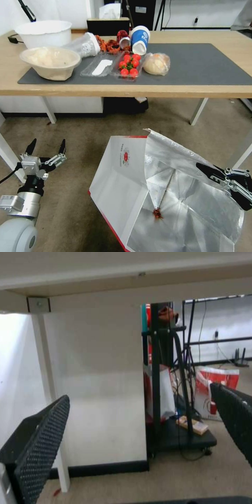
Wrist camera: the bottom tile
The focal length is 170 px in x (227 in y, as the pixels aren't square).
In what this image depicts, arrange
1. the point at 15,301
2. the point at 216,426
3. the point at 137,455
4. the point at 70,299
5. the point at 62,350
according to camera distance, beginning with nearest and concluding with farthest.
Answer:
the point at 15,301
the point at 70,299
the point at 62,350
the point at 137,455
the point at 216,426

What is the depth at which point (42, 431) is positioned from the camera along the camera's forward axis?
81 millimetres

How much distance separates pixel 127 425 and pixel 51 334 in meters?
0.499

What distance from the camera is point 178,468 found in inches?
36.31

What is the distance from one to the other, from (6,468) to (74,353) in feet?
2.550

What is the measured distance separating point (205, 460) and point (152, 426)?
13.33 inches

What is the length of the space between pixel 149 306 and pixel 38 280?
0.769 m

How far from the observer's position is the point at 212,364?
2.889 m

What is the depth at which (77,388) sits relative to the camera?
2.763 feet

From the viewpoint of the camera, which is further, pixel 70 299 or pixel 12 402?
pixel 12 402

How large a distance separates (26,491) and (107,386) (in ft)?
2.540

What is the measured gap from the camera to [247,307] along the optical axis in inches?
106.72

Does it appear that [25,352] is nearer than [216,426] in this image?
Yes

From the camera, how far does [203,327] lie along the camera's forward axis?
278.6cm

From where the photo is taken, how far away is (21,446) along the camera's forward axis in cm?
7.3

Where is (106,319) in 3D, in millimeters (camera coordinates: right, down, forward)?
(-90, -200, 784)

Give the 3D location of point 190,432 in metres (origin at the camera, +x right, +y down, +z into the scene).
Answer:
(0.393, 0.249, 1.041)

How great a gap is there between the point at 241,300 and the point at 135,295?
110.02 inches

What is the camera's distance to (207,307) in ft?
8.928

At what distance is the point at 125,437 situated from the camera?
35.41 inches

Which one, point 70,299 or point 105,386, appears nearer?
point 70,299

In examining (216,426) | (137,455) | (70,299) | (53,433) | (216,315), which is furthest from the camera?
(216,315)

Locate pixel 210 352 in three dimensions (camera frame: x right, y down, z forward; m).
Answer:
(1.409, -0.319, 2.844)
